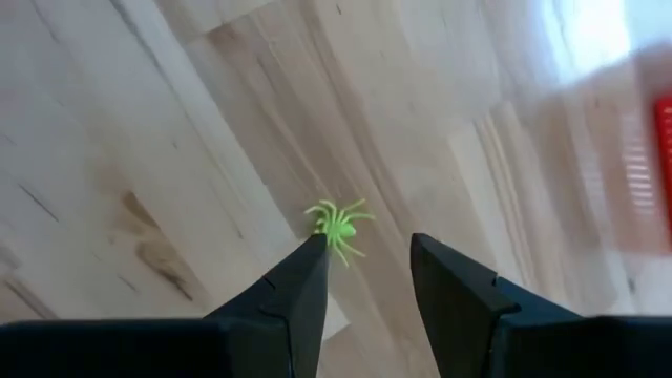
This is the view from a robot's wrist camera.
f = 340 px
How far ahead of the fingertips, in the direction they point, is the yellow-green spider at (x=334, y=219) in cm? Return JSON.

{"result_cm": 5}

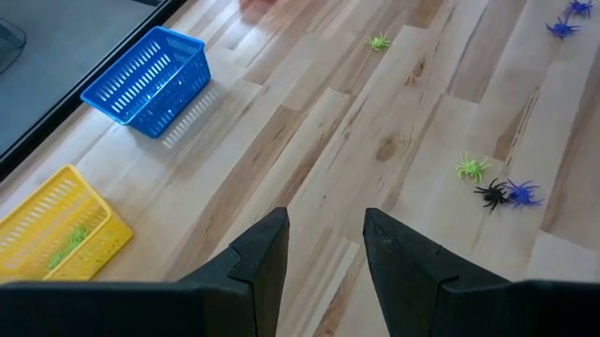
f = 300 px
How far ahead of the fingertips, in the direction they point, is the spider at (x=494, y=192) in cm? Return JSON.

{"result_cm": 17}

